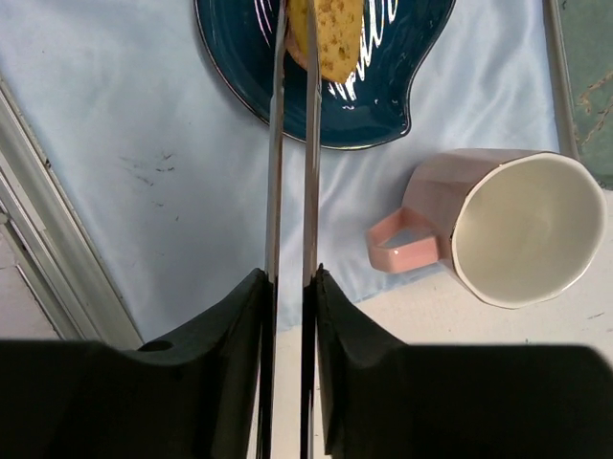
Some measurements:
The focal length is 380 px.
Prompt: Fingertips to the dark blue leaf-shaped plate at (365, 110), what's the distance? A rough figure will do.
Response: approx. 144 mm

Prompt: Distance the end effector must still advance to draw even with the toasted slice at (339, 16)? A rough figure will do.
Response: approx. 130 mm

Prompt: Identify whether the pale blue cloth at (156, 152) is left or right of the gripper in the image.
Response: left

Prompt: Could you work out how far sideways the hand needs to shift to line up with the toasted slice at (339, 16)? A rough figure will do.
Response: 23 mm right

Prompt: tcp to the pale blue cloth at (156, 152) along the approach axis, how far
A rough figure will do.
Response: approx. 128 mm

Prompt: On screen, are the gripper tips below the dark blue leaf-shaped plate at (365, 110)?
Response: yes

